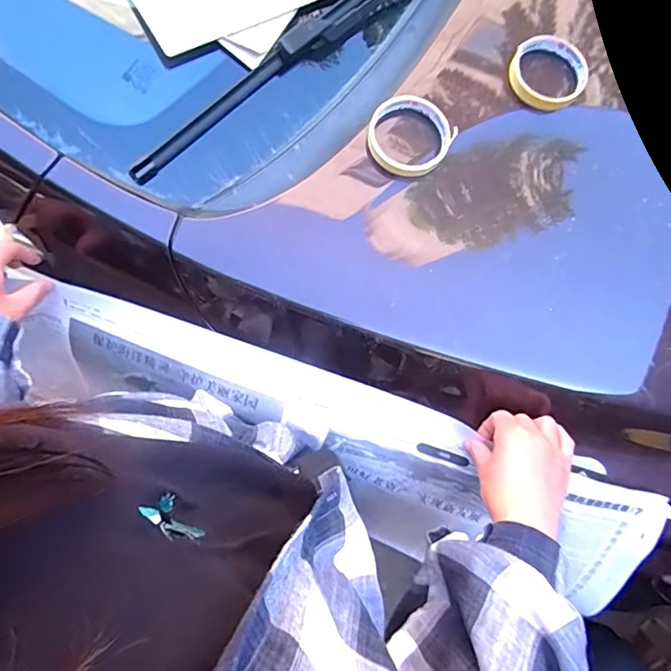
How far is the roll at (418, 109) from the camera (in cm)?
53.6
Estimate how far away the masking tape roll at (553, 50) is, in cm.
56.3
